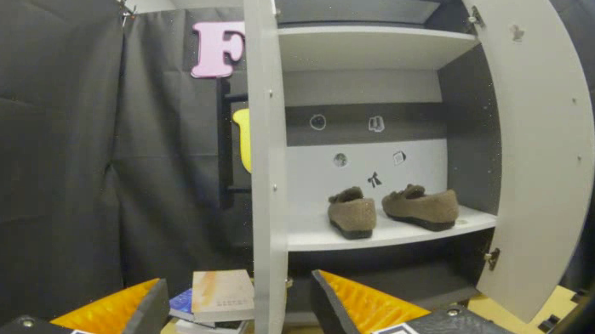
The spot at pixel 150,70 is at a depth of 99.6 centimetres.
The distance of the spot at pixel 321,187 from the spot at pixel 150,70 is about 91.8 centimetres.
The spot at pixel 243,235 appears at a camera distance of 103.5 centimetres.
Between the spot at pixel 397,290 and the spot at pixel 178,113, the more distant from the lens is the spot at pixel 178,113.
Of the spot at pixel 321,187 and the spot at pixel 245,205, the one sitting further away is the spot at pixel 245,205.
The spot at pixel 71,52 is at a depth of 68.1 centimetres.
